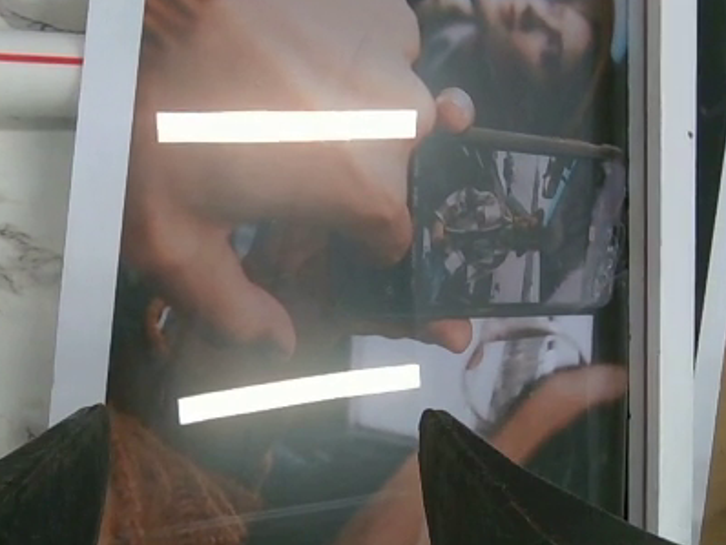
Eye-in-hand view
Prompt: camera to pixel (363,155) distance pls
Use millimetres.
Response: 257 millimetres

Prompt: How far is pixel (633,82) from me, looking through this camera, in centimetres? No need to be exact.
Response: 31 centimetres

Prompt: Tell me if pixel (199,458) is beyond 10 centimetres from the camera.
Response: Yep

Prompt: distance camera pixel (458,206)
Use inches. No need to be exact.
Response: 11 inches

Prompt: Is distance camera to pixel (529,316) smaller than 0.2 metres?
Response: Nope

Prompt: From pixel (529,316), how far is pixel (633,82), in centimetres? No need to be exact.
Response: 11 centimetres

